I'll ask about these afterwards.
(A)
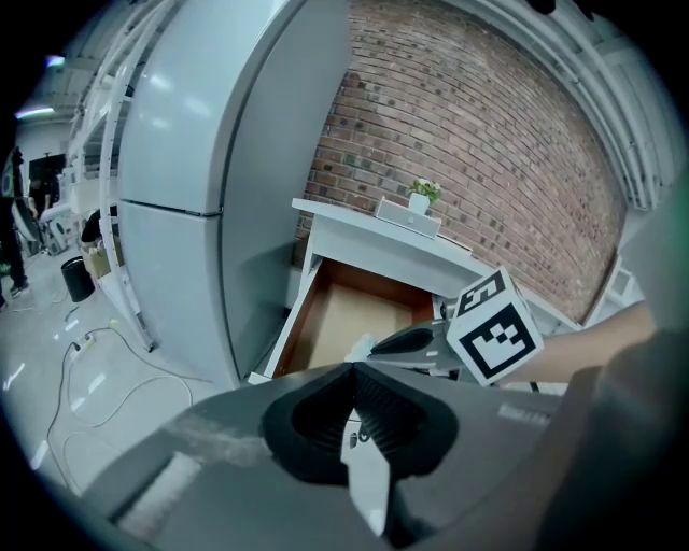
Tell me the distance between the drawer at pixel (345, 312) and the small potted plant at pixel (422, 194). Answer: Estimated: 19.8 in.
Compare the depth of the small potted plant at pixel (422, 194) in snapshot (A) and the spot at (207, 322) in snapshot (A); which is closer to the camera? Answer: The spot at (207, 322) in snapshot (A), it seems.
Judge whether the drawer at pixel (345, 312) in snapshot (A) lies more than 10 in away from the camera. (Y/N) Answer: Y
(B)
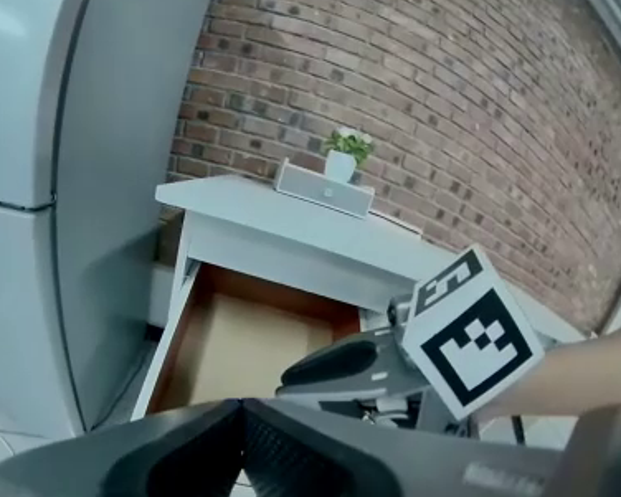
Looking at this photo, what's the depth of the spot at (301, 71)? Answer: It's about 27.5 in away.
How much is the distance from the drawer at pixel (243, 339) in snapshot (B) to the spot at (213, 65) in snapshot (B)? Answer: I'd say 30.8 in.
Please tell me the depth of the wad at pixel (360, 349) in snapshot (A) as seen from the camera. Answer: About 8.6 in from the camera.
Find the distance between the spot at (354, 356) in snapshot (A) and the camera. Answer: Roughly 8.3 in.
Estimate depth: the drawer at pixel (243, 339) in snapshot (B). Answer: It's roughly 15.7 in from the lens.
